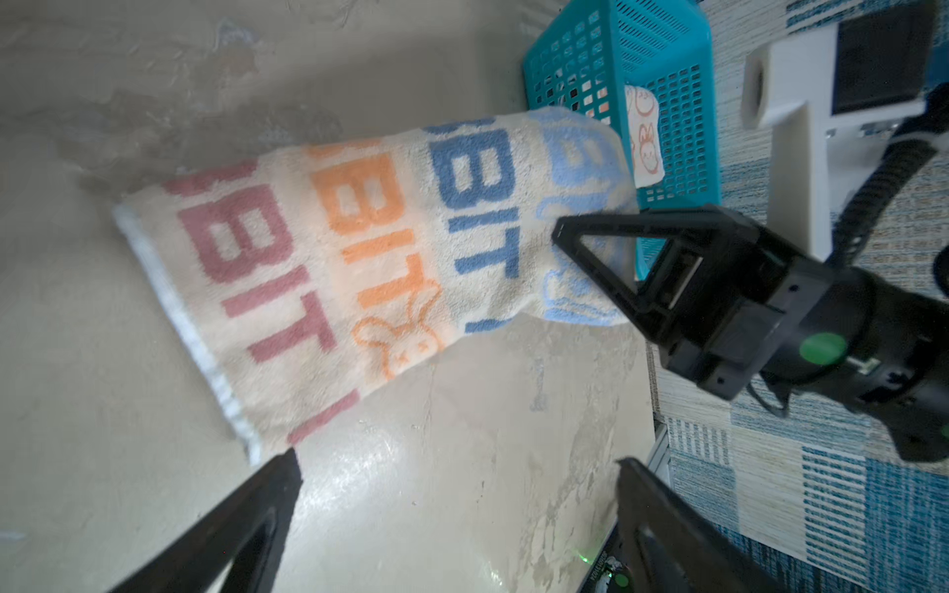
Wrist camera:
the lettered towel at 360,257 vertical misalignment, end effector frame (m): 0.02 up
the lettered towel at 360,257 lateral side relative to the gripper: left
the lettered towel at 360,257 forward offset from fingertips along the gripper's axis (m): 0.11
